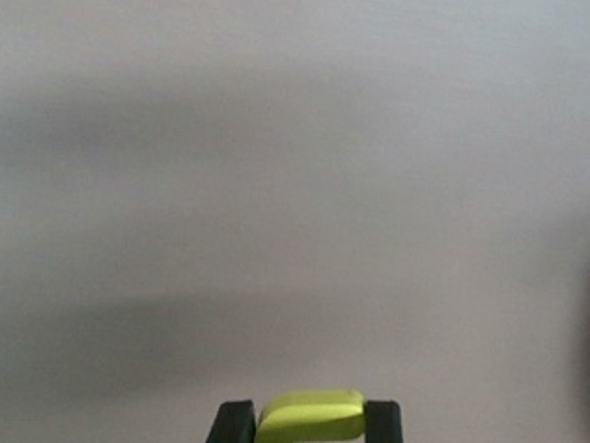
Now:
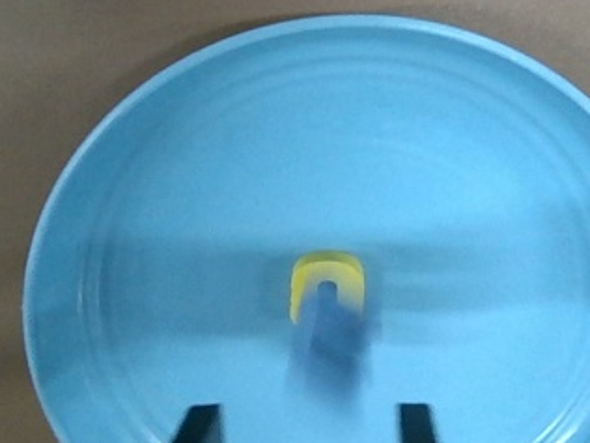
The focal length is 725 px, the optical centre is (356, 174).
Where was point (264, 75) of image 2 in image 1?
out of view
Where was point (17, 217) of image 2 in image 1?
[574, 290]
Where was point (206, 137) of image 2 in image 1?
out of view
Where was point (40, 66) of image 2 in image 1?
out of view
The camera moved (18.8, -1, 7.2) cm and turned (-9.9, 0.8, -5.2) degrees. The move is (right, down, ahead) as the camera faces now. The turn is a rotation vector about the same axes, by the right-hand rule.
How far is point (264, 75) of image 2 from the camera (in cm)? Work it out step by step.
Match in image 1: out of view, so can't triangulate
Estimated depth ≈ 20.7 cm
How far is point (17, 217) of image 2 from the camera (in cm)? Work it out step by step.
Match in image 1: (574, 290)
Lens distortion: small
Corrected for the turn = (574, 290) rotated by (9.9, -0.8, 5.2) degrees = (554, 182)
Disparity in x = 554 - 17 = 537 px
Pixels from centre = 554 - 356 = 198 px
Depth = (focal length * move right - pixels from centre * move ahead) / disparity = (725 * 18.8 - 198 * 7.2) / 537 = (13630 - 1425.6) / 537 = 12204.4 / 537 = 22.7 cm
